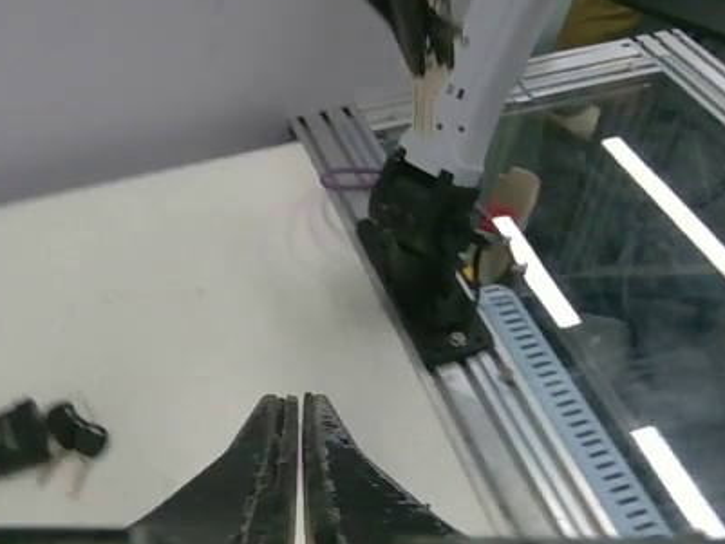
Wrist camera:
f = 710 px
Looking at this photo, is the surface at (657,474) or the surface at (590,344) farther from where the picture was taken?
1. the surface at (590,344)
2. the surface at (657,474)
1. the surface at (590,344)
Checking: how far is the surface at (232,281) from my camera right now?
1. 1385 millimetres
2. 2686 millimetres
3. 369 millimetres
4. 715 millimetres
4. 715 millimetres
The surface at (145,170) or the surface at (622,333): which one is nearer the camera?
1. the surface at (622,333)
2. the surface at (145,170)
1. the surface at (622,333)
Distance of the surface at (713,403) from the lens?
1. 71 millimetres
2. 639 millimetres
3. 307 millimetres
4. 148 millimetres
2. 639 millimetres
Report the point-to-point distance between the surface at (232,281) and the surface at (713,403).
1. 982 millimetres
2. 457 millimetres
2. 457 millimetres
